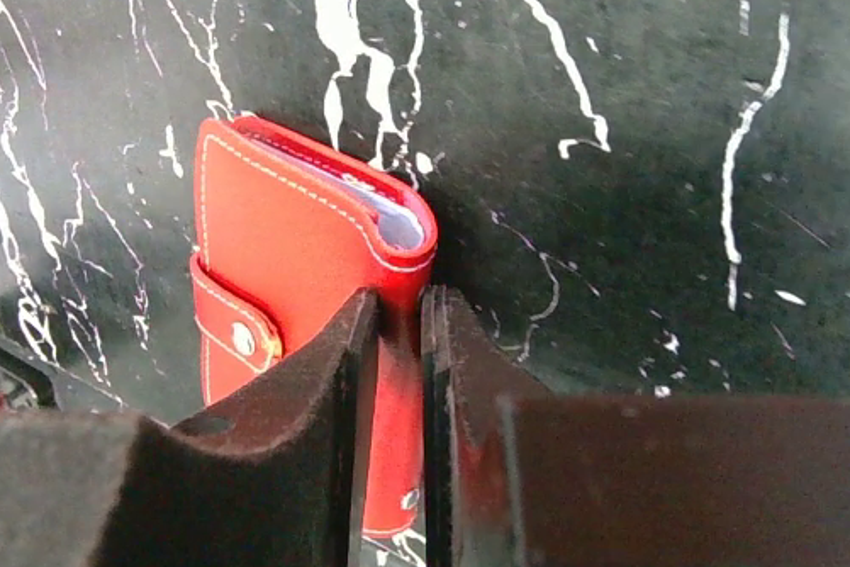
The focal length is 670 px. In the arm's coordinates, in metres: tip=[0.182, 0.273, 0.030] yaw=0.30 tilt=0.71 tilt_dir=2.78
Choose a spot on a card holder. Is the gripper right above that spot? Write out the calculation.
Card holder: at (304, 226)
Spot straight below the gripper: (402, 300)
Error right in the image ≈ -0.022 m
Error up in the image ≈ 0.015 m
Image right, in the arm's axes = (cos(yaw), sin(yaw)) = (cos(0.30), sin(0.30)) = (0.955, 0.296)
Image up, in the arm's axes = (-sin(yaw), cos(yaw)) = (-0.296, 0.955)
Move = error right · image right + error up · image up = -0.022 · (0.955, 0.296) + 0.015 · (-0.296, 0.955) = (-0.025, 0.008) m
Goal = tip + move = (0.182, 0.273) + (-0.025, 0.008) = (0.157, 0.281) m
Distance to move = √((-0.025)² + 0.008²) = 0.026 m
Lined up (within 0.02 m)? 0.026 ≥ 0.02, so no
